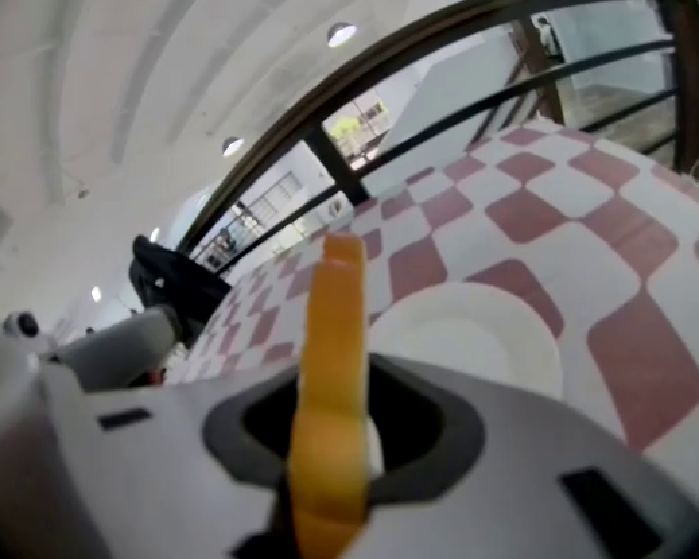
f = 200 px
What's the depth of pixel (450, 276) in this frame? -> 187mm
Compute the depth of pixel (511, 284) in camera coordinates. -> 143mm
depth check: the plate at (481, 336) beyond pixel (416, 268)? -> no
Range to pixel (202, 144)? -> 3608mm
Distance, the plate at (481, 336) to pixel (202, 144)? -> 6007mm
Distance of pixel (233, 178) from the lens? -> 506mm
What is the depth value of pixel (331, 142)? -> 429mm
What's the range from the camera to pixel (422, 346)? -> 158mm
